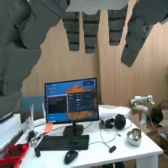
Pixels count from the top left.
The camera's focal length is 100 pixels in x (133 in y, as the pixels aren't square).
Q: Pixel x=61, y=73 vs pixel x=64, y=89: is the first one nearer the camera? Reply YES or NO.
A: NO
Q: Please tell me the depth of the monitor seen at x=72, y=100 as seen from the camera.
A: Approximately 106 centimetres
Q: Let me know the depth of pixel x=154, y=61.
A: Approximately 274 centimetres
Q: What's the distance to pixel x=39, y=94 from the camera position?
A: Approximately 273 centimetres
